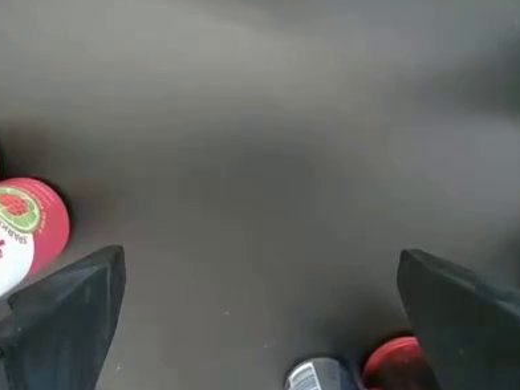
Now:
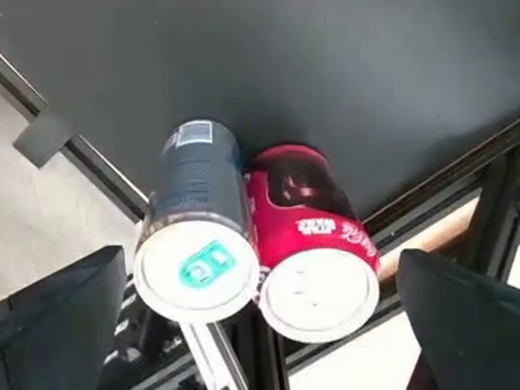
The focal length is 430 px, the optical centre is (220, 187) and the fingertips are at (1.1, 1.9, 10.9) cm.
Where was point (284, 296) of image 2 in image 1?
out of view
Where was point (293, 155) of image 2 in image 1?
[395, 359]
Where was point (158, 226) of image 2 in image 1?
out of view
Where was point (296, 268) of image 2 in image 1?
out of view
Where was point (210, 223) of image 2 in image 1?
out of view
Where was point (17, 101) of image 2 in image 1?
out of view
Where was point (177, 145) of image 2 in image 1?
out of view
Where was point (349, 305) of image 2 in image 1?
out of view
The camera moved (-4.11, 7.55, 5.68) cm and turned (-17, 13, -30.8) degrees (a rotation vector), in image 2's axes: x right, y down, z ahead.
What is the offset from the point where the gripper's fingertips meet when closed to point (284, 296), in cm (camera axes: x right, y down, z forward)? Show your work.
In image 1: out of view, so can't triangulate
Depth by eye ~ 18.5 cm
Right of the camera = (x - centre x) * depth / focal length = (284 - 220) * 18.5 / 430 = 2.8 cm
Down from the camera = (y - centre y) * depth / focal length = (296 - 187) * 18.5 / 430 = 4.7 cm
Offset = (right, down, depth) - fingertips = (2.8, 4.7, 18.5) - (1.1, 1.9, 10.9) = (1.7, 2.8, 7.6) cm
Would closing now pinch that exact spot? no
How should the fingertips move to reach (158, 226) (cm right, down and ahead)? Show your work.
In image 1: out of view, so can't triangulate
Depth by eye ~ 16.0 cm
Right of the camera = (x - centre x) * depth / focal length = (158 - 220) * 16.0 / 430 = -2.3 cm
Down from the camera = (y - centre y) * depth / focal length = (226 - 187) * 16.0 / 430 = 1.5 cm
Offset = (right, down, depth) - fingertips = (-2.3, 1.5, 16.0) - (1.1, 1.9, 10.9) = (-3.4, -0.4, 5.1) cm
Would closing now pinch that exact spot? no
